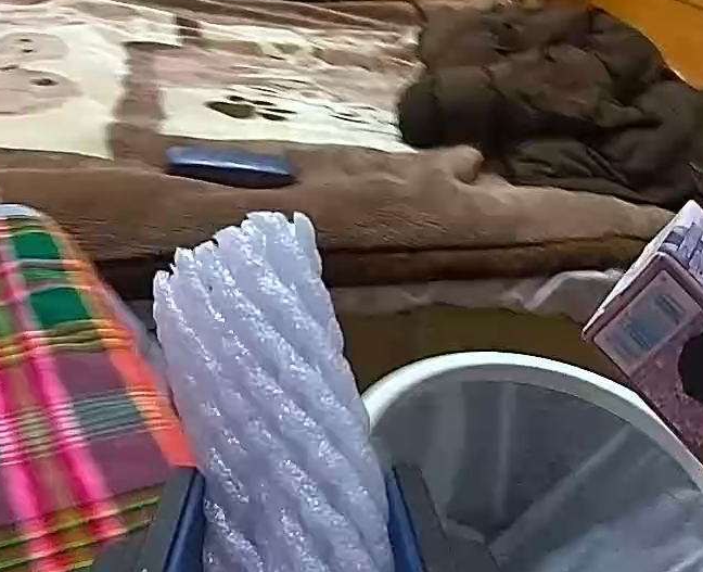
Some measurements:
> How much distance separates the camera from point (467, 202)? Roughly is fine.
about 72 centimeters
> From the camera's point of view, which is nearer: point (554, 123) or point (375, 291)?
point (375, 291)
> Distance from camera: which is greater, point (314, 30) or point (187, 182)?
point (314, 30)
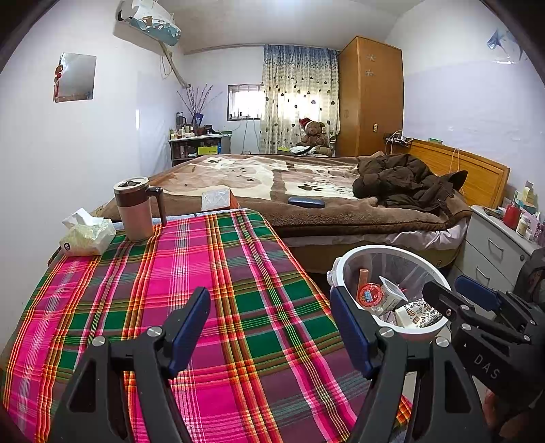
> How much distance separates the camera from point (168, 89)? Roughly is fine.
about 186 centimeters
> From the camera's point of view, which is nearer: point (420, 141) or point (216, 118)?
point (420, 141)
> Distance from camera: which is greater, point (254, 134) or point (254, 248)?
point (254, 134)
